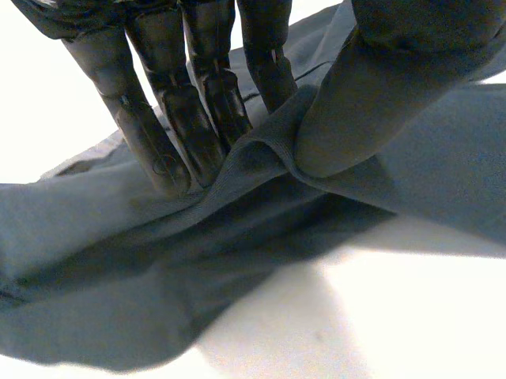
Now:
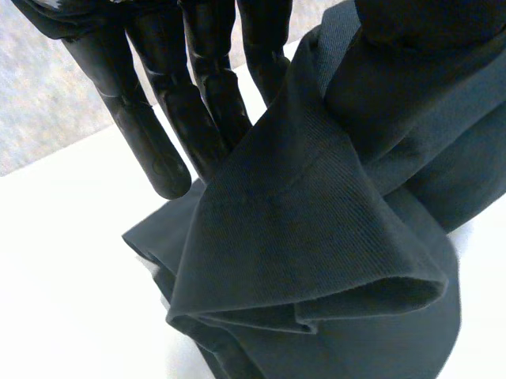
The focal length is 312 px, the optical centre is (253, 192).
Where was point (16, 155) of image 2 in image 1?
out of view
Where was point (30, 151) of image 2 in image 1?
out of view
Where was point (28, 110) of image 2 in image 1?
out of view
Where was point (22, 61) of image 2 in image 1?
out of view
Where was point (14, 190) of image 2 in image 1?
out of view
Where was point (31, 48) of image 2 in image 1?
out of view
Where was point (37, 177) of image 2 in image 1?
out of view
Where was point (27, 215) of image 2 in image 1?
out of view
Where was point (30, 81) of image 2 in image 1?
out of view
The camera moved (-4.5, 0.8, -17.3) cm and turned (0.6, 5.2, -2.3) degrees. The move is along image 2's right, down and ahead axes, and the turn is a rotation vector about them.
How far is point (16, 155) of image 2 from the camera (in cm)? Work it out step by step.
Same point in image 1: out of view, so can't triangulate
Depth by eye ~ 63.6 cm
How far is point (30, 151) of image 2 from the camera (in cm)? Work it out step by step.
Same point in image 1: out of view, so can't triangulate
Depth by eye ~ 64.8 cm
